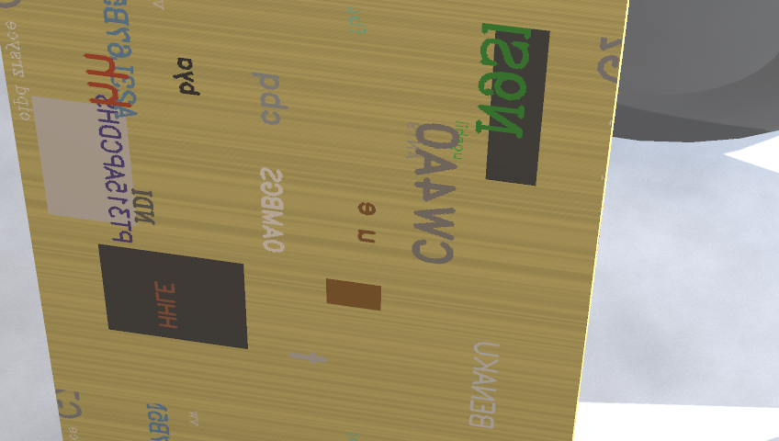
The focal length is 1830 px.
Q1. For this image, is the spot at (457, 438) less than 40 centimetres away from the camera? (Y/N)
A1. N

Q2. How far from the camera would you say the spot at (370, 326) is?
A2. 60.3 centimetres

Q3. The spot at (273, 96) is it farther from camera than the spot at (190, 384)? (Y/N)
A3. N

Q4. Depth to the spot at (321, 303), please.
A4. 60.0 centimetres

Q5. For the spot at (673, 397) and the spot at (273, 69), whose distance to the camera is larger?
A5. the spot at (673, 397)

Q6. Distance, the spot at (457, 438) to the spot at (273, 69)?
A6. 16.3 centimetres

